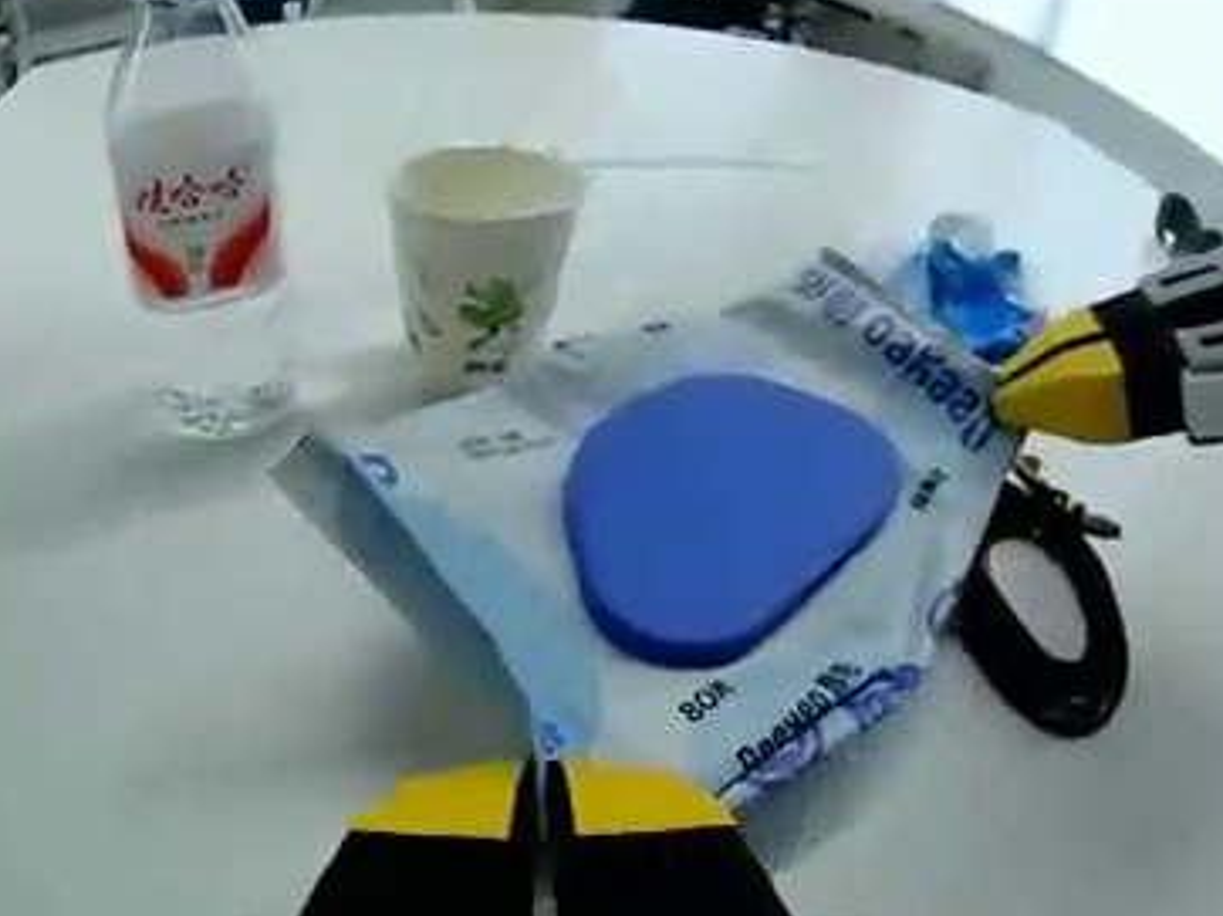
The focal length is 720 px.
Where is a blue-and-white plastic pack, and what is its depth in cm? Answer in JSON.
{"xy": [670, 539], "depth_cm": 16.6}
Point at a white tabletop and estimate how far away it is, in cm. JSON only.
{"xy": [11, 640], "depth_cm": 17.9}
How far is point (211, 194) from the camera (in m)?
0.18
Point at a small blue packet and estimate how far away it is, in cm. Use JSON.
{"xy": [961, 272], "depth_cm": 36.5}
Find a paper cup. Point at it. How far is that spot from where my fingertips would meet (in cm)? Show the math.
Where the fingertips would meet: pixel (505, 734), depth ≈ 12.4 cm
Paper cup: pixel (488, 265), depth ≈ 23.2 cm
Ahead = object depth − fingertip depth = 23.2 − 12.4 = 10.8 cm
Right of the fingertips ≈ -0.8 cm
Down from the fingertips ≈ -11.5 cm
Total distance = √(ahead² + right² + down²) = √(10.8² + (-0.8)² + (-11.5)²) = 15.8 cm
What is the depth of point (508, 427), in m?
0.19
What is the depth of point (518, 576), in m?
0.15
